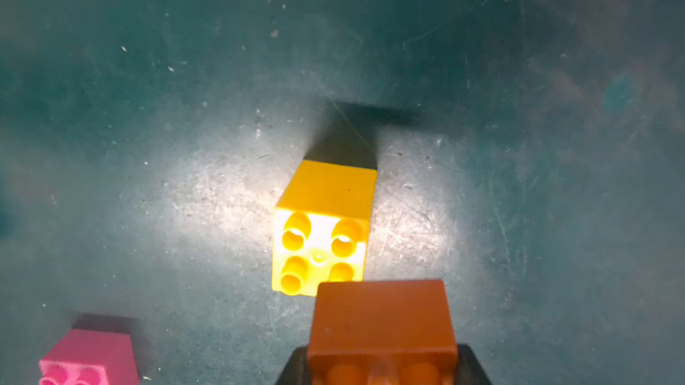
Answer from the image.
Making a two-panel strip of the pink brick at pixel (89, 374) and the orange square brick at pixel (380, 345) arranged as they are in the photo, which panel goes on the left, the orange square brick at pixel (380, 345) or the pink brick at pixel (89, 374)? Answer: The pink brick.
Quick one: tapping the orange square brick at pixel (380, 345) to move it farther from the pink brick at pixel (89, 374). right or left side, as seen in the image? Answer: Left.
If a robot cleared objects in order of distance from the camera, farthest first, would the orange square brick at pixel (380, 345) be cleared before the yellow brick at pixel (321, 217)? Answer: No.
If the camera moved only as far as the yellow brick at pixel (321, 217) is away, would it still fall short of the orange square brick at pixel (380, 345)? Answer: No.
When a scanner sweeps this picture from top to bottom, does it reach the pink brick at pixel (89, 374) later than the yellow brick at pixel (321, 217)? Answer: Yes.
